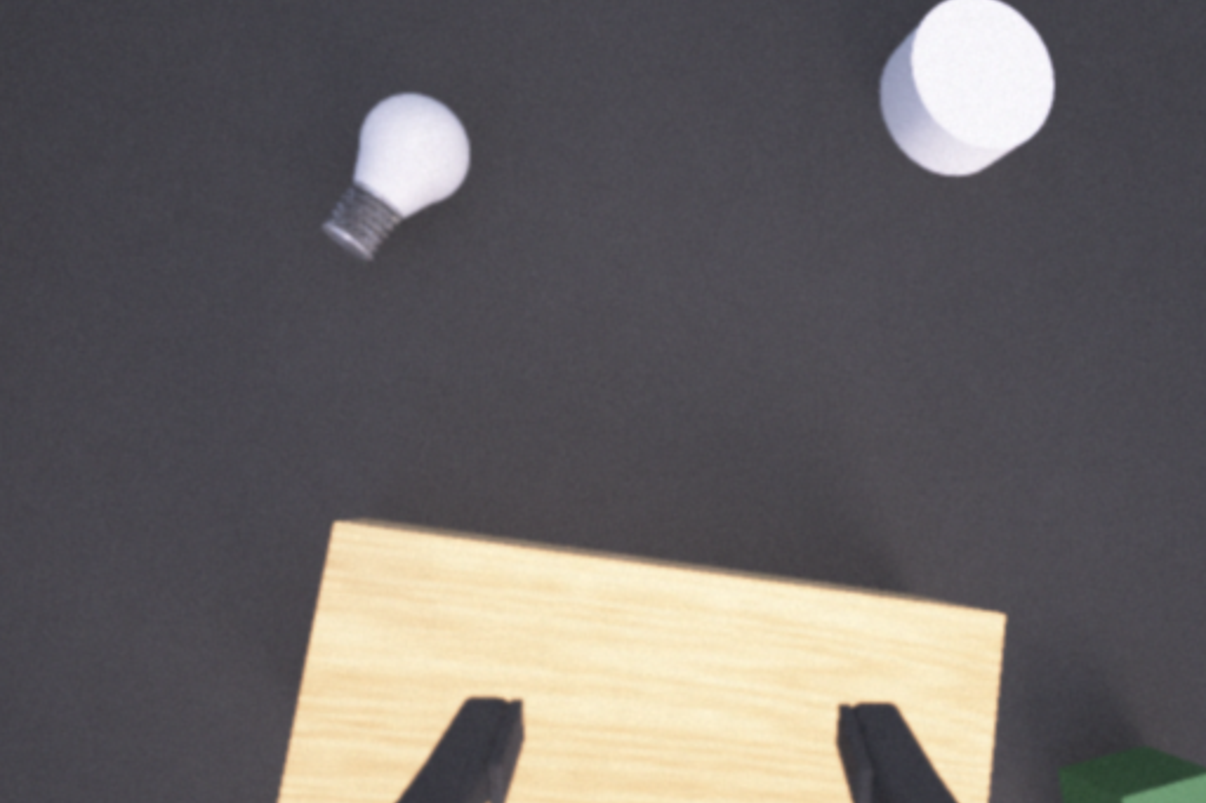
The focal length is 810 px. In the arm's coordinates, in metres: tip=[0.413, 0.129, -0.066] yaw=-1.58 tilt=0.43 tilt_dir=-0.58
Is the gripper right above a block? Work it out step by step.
Block: at (630, 684)
Spot straight below the gripper: (651, 689)
Error right in the picture ≈ -0.005 m
Error up in the picture ≈ 0.001 m
Picture right, in the arm's axes = (cos(yaw), sin(yaw)) = (cos(-1.58), sin(-1.58)) = (-0.009, -1.000)
Picture up, in the arm's axes = (-sin(yaw), cos(yaw)) = (1.000, -0.009)
Move = error right * picture right + error up * picture up = -0.005 * (-0.009, -1.000) + 0.001 * (1.000, -0.009) = (0.001, 0.005) m
Goal = tip + move = (0.413, 0.129) + (0.001, 0.005) = (0.414, 0.134) m
Distance to move = sqrt(0.001^2 + 0.005^2) = 0.005 m
Lined up (within 0.02 m)? 0.005 < 0.02, so yes
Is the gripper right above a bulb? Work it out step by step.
Bulb: at (399, 170)
Spot straight below the gripper: (651, 689)
Error right in the picture ≈ -0.060 m
Error up in the picture ≈ 0.119 m
Picture right, in the arm's axes = (cos(yaw), sin(yaw)) = (cos(-1.58), sin(-1.58)) = (-0.009, -1.000)
Picture up, in the arm's axes = (-sin(yaw), cos(yaw)) = (1.000, -0.009)
Move = error right * picture right + error up * picture up = -0.060 * (-0.009, -1.000) + 0.119 * (1.000, -0.009) = (0.120, 0.059) m
Goal = tip + move = (0.413, 0.129) + (0.120, 0.059) = (0.533, 0.188) m
Distance to move = sqrt(0.120^2 + 0.059^2) = 0.134 m
Lined up (within 0.02 m)? 0.134 >= 0.02, so no
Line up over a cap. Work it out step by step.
Cap: at (966, 85)
Spot straight below the gripper: (651, 689)
Error right in the picture ≈ 0.096 m
Error up in the picture ≈ 0.165 m
Picture right, in the arm's axes = (cos(yaw), sin(yaw)) = (cos(-1.58), sin(-1.58)) = (-0.009, -1.000)
Picture up, in the arm's axes = (-sin(yaw), cos(yaw)) = (1.000, -0.009)
Move = error right * picture right + error up * picture up = 0.096 * (-0.009, -1.000) + 0.165 * (1.000, -0.009) = (0.164, -0.097) m
Goal = tip + move = (0.413, 0.129) + (0.164, -0.097) = (0.577, 0.032) m
Distance to move = sqrt(0.164^2 + (-0.097)^2) = 0.191 m
Lined up before moving (within 0.02 m)? 0.191 >= 0.02, so no
